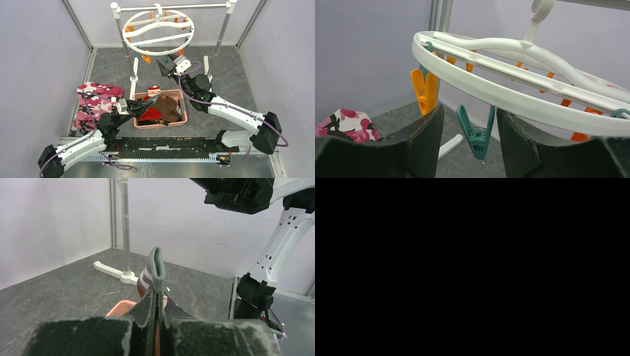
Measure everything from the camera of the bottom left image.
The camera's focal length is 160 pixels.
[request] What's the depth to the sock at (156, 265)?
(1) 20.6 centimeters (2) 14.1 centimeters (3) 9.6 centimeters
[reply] (2) 14.1 centimeters
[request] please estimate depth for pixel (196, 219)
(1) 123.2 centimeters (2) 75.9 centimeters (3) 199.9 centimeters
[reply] (2) 75.9 centimeters
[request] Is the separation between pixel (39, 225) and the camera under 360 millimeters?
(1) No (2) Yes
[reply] (1) No
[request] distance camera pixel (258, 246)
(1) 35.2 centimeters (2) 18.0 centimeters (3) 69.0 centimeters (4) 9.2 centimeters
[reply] (3) 69.0 centimeters
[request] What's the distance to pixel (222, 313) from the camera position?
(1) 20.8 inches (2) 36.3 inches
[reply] (1) 20.8 inches
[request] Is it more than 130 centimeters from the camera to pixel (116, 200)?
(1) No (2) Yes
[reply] (1) No
